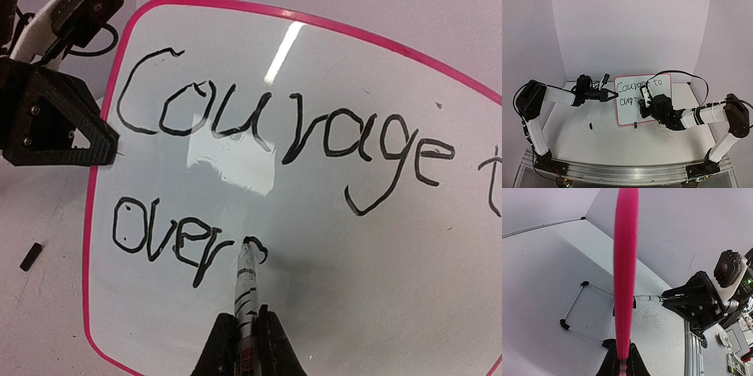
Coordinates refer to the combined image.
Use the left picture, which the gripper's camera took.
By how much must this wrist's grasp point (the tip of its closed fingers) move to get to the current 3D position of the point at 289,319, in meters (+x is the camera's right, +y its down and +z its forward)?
(0.024, 0.026, 0.052)

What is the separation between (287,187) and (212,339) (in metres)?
0.084

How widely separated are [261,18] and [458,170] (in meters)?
0.136

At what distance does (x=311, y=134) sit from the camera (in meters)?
0.130

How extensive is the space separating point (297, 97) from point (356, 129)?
3.4cm

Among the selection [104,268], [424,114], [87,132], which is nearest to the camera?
[424,114]

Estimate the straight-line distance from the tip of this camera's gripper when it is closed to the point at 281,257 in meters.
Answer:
0.053

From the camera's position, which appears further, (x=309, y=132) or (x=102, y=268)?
(x=102, y=268)

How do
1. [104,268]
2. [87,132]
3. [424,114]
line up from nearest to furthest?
[424,114] < [87,132] < [104,268]

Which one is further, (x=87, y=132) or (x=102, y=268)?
(x=102, y=268)

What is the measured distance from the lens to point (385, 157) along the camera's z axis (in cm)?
12.4

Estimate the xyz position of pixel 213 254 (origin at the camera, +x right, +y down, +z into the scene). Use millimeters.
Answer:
(-18, 37, 148)

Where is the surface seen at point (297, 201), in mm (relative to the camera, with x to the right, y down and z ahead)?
(27, 6, 136)

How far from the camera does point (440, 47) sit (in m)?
0.264

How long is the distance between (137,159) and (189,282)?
7.9cm

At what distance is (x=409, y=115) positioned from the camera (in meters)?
0.119

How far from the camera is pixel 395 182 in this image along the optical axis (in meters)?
0.125

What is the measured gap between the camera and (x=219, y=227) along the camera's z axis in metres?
0.145

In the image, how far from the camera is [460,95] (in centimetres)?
11.1

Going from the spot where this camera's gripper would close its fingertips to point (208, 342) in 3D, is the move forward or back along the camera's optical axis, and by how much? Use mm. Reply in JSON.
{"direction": "back", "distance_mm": 22}

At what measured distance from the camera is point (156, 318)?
0.163 m

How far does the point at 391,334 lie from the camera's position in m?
0.136

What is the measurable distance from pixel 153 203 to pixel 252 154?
64mm

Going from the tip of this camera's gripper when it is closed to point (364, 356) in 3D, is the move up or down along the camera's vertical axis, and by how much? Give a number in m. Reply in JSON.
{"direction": "down", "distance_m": 0.058}

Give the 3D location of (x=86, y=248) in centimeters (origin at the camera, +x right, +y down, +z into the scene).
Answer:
(-11.2, 4.2, 16.5)

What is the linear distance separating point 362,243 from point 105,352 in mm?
217

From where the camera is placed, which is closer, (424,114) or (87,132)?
(424,114)
